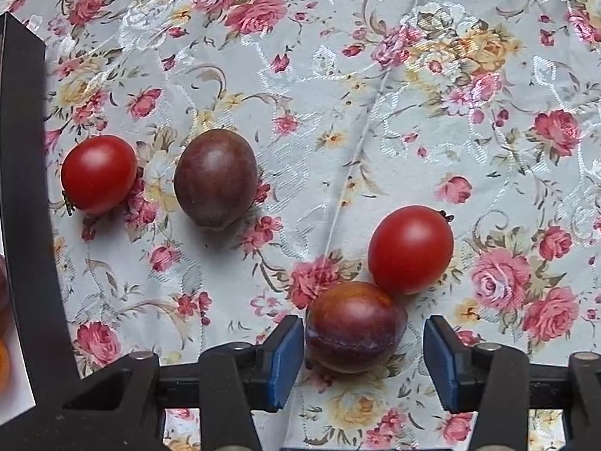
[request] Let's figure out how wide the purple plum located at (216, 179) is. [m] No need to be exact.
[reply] 0.03m
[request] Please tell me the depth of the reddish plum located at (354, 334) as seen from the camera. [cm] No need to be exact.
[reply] 15cm
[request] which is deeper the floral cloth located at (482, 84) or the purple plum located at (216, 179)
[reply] the floral cloth
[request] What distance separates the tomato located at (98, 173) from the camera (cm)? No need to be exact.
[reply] 16cm
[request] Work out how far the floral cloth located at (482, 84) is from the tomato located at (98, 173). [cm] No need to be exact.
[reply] 18cm
